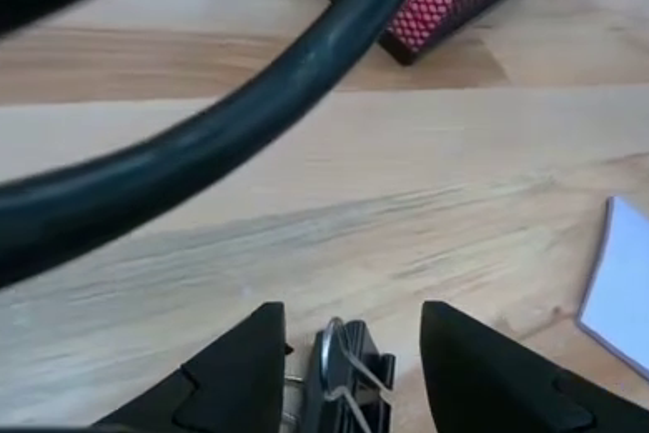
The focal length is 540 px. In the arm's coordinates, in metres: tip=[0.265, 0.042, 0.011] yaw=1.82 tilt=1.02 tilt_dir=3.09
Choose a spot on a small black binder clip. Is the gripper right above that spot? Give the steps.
Small black binder clip: at (338, 405)
Going straight down, the gripper lands at: (334, 347)
Error right in the image ≈ 0.000 m
Error up in the image ≈ -0.012 m
Image right, in the arm's axes = (cos(yaw), sin(yaw)) = (cos(1.82), sin(1.82)) = (-0.247, 0.969)
Image up, in the arm's axes = (-sin(yaw), cos(yaw)) = (-0.969, -0.247)
Move = error right × image right + error up × image up = 0.000 × (-0.247, 0.969) + (-0.012) × (-0.969, -0.247) = (0.012, 0.003) m
Target = tip + move = (0.265, 0.042) + (0.012, 0.003) = (0.277, 0.045) m
Length of the move = √(0.012² + 0.003²) = 0.012 m
Lined up (within 0.02 m)? 0.012 < 0.02, so yes
